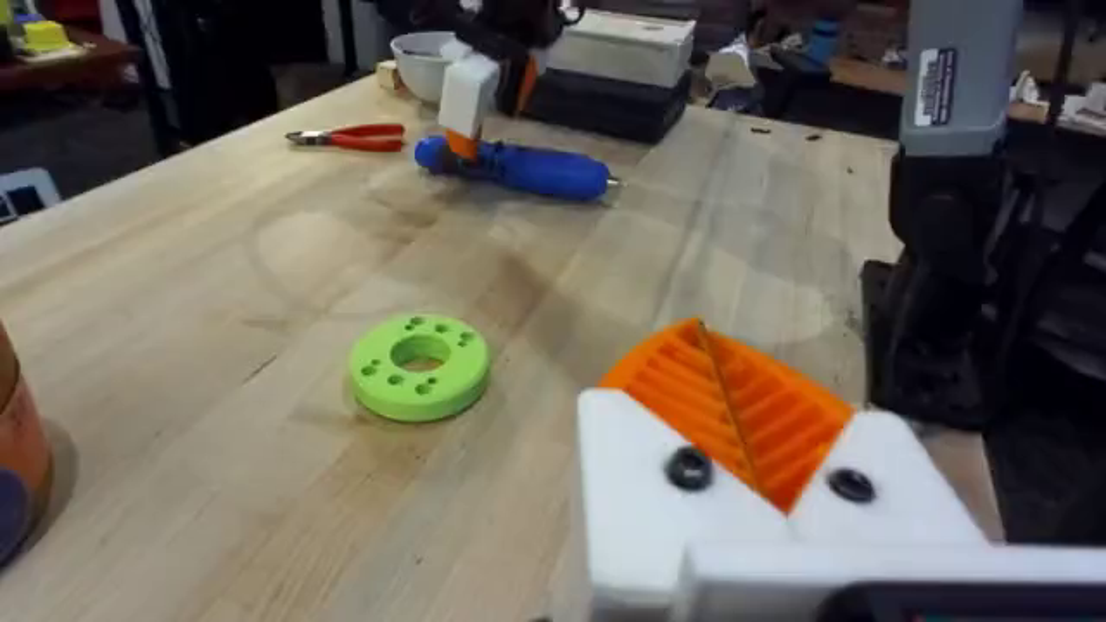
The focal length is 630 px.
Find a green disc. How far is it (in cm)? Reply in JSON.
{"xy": [420, 361], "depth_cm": 42.1}
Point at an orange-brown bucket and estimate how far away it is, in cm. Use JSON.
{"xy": [25, 448], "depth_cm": 29.0}
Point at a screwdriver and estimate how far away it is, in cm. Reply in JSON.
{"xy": [543, 171], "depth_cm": 62.4}
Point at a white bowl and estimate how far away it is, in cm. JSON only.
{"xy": [408, 45], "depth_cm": 87.0}
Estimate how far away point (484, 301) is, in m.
0.492
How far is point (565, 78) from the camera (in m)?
0.804
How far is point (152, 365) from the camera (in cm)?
40.9
